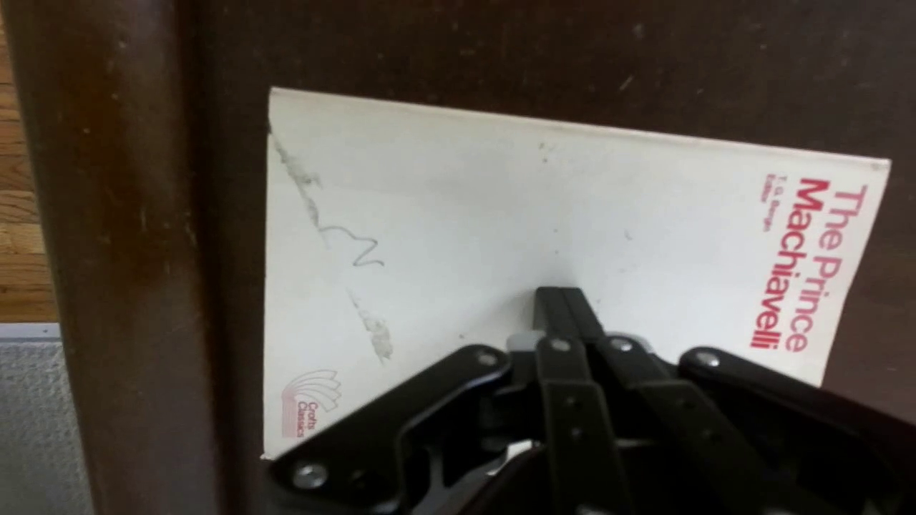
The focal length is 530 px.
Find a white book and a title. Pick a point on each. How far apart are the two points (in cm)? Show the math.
White book: pixel (446, 208), depth ≈ 16.6 cm
Title: pixel (812, 194), depth ≈ 16.9 cm
Gap in the image plane ≈ 11.8 cm
Depth gap = 16.9 - 16.6 = 0.3 cm
Distance = sqrt(gap in the image plane^2 + depth gap^2) = sqrt(11.8^2 + 0.3^2) = 11.8 cm
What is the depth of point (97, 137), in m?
0.136
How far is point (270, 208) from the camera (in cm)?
16.5
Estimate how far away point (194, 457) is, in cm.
17.5
